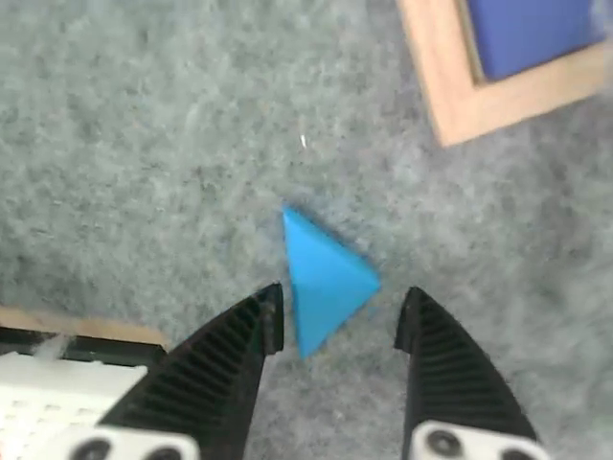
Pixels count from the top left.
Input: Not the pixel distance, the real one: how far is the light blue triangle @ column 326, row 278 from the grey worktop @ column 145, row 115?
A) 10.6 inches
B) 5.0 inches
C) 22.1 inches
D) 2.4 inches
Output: D) 2.4 inches
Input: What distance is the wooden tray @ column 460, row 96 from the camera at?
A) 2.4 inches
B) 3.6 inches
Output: B) 3.6 inches
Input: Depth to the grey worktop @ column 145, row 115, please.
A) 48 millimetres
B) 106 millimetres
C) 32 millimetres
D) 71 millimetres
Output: B) 106 millimetres
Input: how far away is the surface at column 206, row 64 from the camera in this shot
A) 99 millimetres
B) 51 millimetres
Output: A) 99 millimetres
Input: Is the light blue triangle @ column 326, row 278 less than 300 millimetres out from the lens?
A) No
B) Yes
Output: B) Yes
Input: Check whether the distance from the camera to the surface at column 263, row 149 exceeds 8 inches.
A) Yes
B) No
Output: B) No
